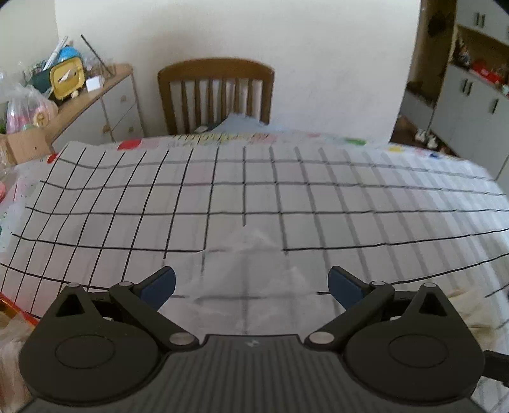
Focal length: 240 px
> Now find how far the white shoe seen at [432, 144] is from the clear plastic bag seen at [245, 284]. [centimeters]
257.3 cm
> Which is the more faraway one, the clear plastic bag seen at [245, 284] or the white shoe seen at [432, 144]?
the white shoe
